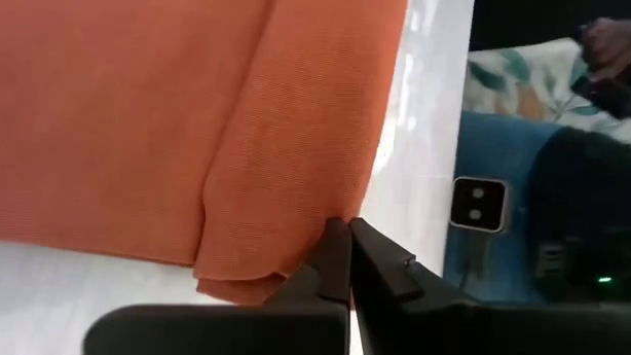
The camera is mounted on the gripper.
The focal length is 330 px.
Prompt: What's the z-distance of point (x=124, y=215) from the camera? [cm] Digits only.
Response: 10.6

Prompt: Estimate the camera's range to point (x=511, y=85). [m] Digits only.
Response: 1.762

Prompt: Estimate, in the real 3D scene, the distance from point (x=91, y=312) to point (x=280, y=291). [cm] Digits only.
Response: 8.3

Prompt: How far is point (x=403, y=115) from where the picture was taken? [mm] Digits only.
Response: 232

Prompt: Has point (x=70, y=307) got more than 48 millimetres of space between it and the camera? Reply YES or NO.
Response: YES

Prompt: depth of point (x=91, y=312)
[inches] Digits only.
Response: 4.2

